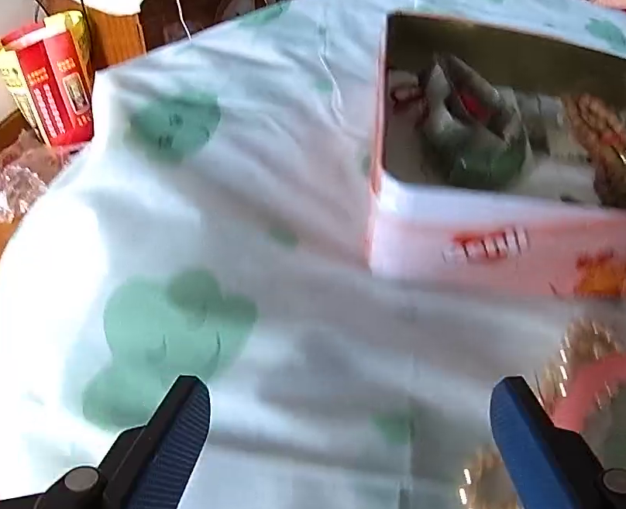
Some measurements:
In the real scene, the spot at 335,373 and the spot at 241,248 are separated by 57 millimetres, point to point.
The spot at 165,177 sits 187 millimetres from the camera.
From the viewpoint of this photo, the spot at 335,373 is 145 millimetres away.
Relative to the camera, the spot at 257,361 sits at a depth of 144 millimetres.
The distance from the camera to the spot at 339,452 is 128 millimetres.
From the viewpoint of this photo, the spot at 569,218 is 141 millimetres away.
